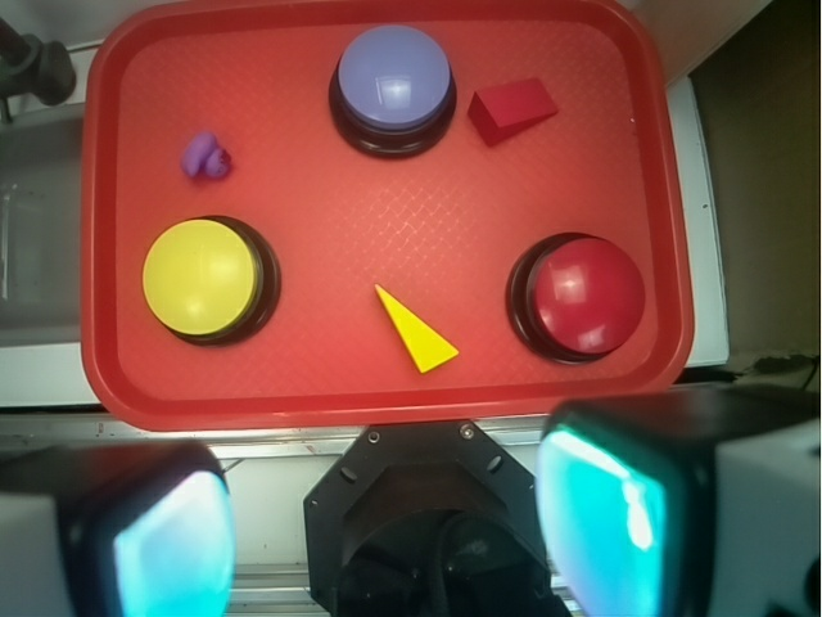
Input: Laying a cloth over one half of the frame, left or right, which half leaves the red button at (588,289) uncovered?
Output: left
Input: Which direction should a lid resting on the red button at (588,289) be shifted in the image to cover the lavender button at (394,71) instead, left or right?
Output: left
